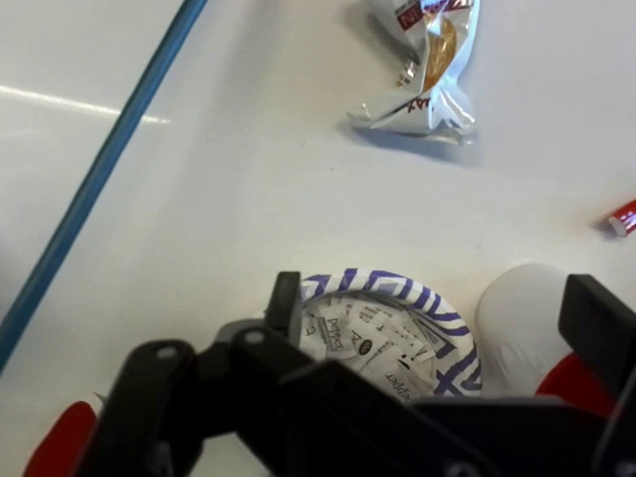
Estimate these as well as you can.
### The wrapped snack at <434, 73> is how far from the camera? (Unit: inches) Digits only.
9.9

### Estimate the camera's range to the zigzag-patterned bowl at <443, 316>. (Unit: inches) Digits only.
10.6

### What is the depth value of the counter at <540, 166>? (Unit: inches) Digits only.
11.1

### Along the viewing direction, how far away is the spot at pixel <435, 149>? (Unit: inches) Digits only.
11.1

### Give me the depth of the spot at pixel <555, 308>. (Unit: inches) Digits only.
9.3

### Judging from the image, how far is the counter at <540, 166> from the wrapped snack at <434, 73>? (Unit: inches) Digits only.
3.5

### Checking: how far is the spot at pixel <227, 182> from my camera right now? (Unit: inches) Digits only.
11.5

